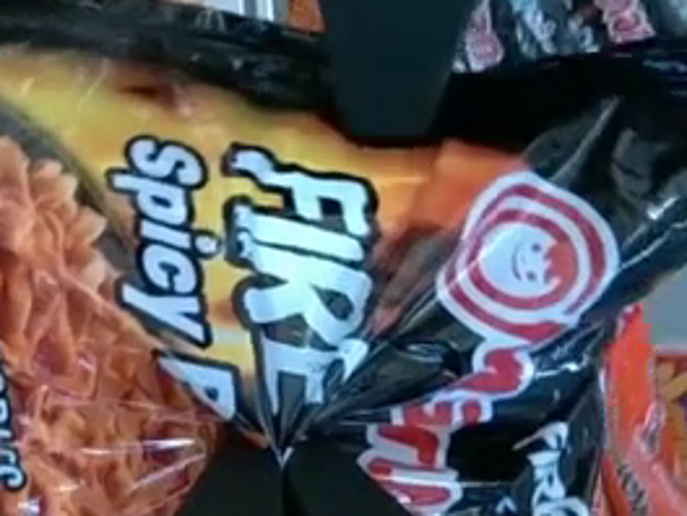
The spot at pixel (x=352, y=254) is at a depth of 10.8 cm.
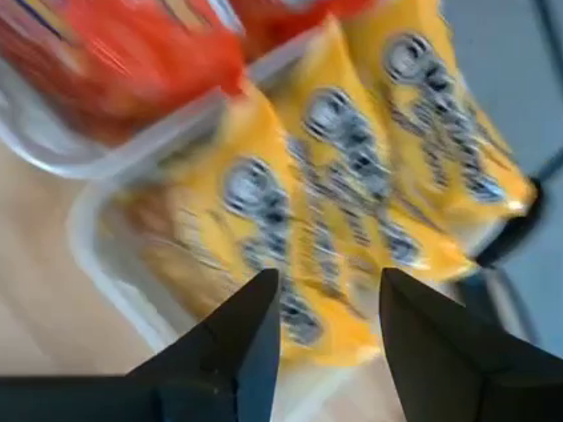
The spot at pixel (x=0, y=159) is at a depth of 21.8 cm.
